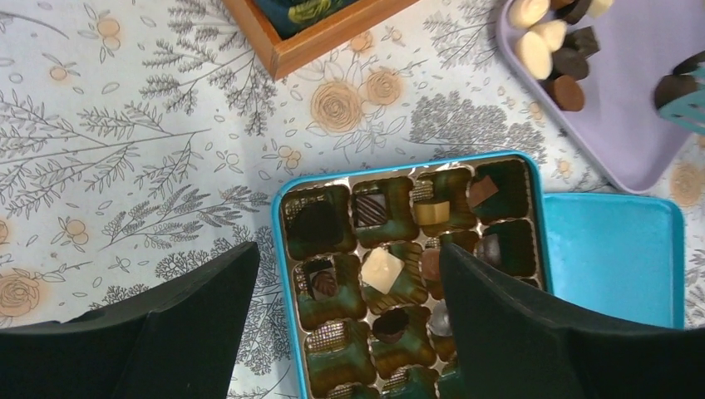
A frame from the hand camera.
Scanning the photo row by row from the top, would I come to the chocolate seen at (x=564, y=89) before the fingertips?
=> yes
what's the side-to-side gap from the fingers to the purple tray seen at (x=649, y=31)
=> right by 29 centimeters
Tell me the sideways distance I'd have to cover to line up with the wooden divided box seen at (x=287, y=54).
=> left by 4 centimeters
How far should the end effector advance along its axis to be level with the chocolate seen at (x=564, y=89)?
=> 18 centimeters
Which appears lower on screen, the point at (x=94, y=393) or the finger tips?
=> the point at (x=94, y=393)
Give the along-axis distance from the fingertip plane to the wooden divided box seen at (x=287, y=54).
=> 13 centimeters
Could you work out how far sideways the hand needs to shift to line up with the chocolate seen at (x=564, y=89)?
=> right by 18 centimeters
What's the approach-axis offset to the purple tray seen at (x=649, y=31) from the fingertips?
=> 27 centimeters
